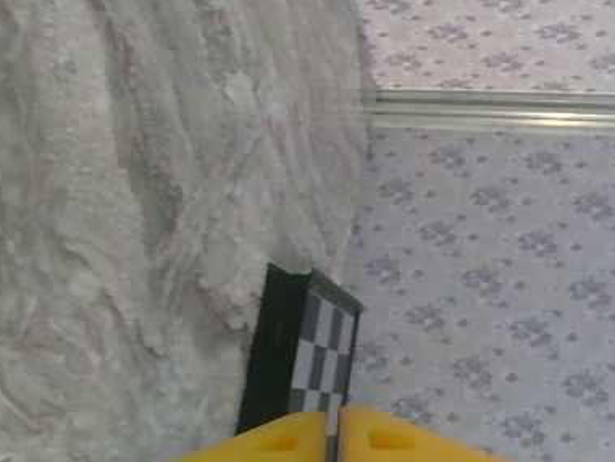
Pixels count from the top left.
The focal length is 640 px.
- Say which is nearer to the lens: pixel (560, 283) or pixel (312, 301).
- pixel (312, 301)
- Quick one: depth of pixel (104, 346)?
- 345 millimetres
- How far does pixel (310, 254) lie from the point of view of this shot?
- 654 millimetres
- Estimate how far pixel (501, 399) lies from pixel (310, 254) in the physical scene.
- 302 millimetres
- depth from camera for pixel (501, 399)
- 752 millimetres
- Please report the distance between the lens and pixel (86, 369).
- 333 millimetres
